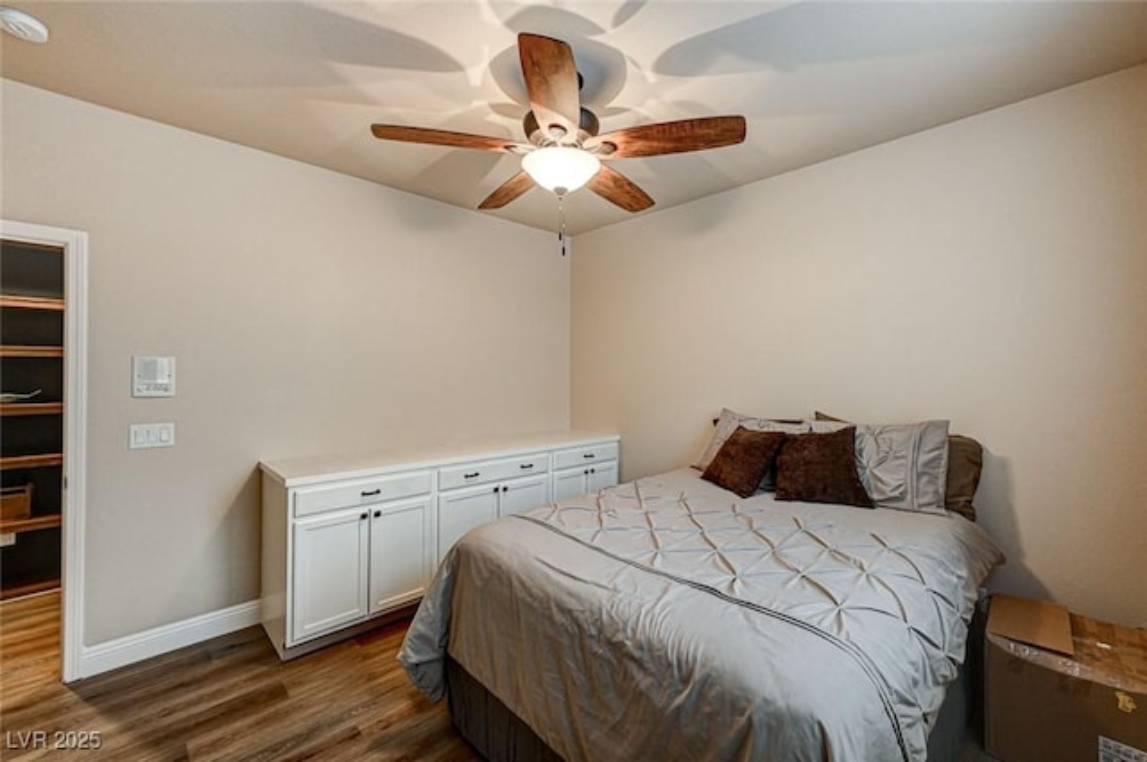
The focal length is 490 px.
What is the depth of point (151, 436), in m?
2.418
